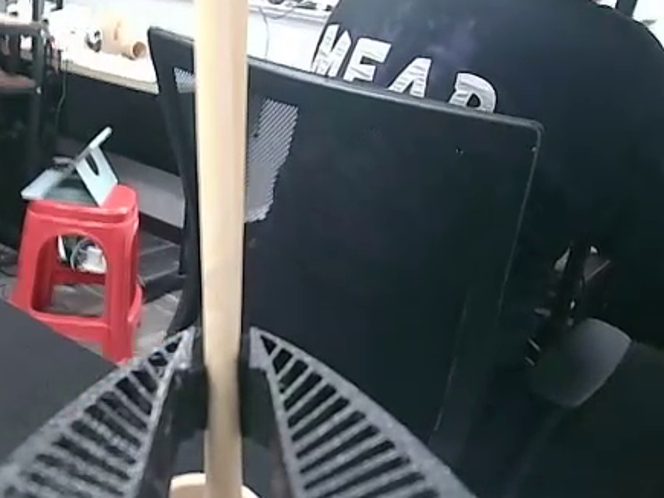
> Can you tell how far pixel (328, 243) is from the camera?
roughly 64.8 centimetres
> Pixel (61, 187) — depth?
roughly 129.5 centimetres
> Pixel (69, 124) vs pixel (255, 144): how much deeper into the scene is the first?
roughly 92.1 centimetres
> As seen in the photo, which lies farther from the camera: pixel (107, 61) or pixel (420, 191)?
pixel (107, 61)
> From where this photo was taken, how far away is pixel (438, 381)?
roughly 66.6 centimetres
